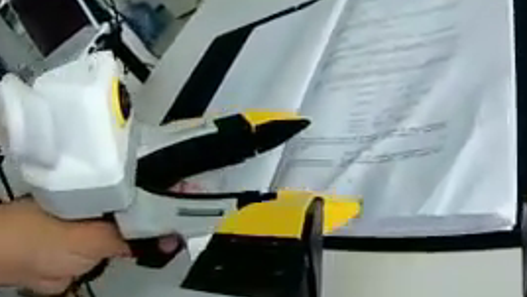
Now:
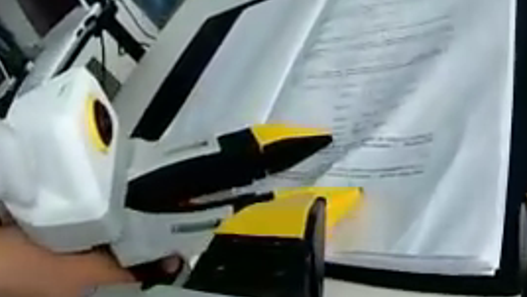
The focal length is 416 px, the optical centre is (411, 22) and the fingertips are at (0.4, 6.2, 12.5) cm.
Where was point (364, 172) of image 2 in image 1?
[387, 156]
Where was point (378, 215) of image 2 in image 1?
[400, 187]
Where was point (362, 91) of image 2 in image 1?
[381, 89]
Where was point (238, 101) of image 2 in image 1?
[263, 104]
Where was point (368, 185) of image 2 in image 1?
[390, 167]
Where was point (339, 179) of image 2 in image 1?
[362, 167]
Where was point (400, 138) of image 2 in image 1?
[419, 127]
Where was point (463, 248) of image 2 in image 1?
[484, 206]
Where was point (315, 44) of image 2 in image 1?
[334, 53]
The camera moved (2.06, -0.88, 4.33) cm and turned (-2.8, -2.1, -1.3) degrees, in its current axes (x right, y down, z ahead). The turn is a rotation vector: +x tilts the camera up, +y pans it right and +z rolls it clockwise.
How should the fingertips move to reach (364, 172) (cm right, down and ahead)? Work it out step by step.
Match in image 1: (387, 156)
Lens distortion: small
Corrected for the turn = (387, 156) rotated by (2.8, 2.1, 1.3) degrees = (400, 133)
Disparity in y = 133 - 172 = -39 px
Pixels from centre = 133 - 22 = 111 px
Depth = (focal length · move down - pixels from centre · move ahead) / disparity = (416 · (-0.88) - 111 · 4.33) / (-39) = (-366.08 - 480.63) / (-39) = -846.71 / (-39) = 21.7 cm
Right of the camera ≈ -2.6 cm
Down from the camera ≈ 8.2 cm
Offset = (right, down, depth) - fingertips = (-2.6, 8.2, 21.7) - (0.4, 6.2, 12.5) = (-3.0, 2.0, 9.2) cm
Between the fingers? no
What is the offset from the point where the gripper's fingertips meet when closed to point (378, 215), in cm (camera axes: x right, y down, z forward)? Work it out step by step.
Match in image 1: (400, 187)
Lens distortion: too large to triangulate
Depth ≈ 18.9 cm
Right of the camera ≈ -1.6 cm
Down from the camera ≈ 9.5 cm
Offset = (right, down, depth) - fingertips = (-1.6, 9.5, 18.9) - (0.4, 6.2, 12.5) = (-2.0, 3.3, 6.4) cm
Between the fingers? no
